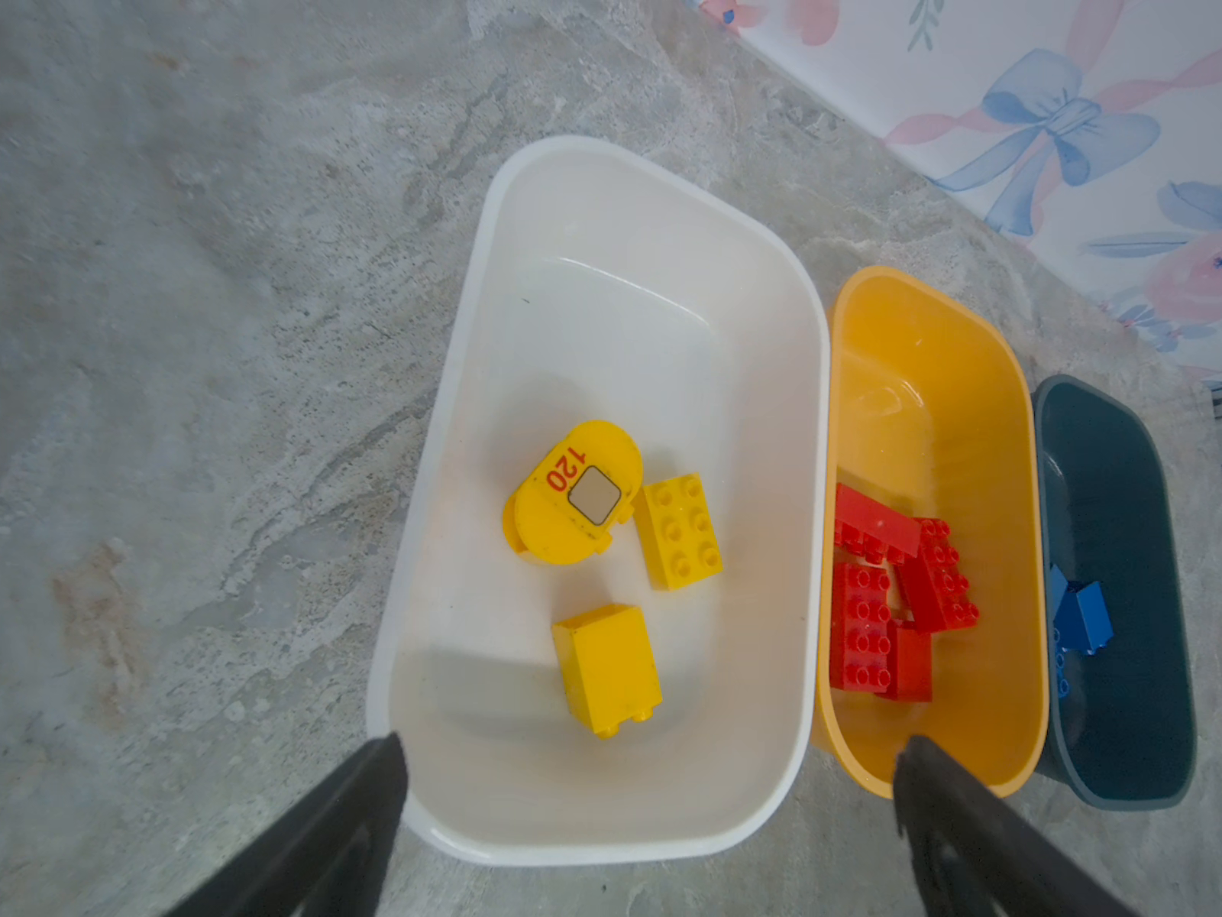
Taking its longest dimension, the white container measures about 0.245 metres.
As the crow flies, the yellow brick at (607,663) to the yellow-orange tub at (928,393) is 0.286 metres.
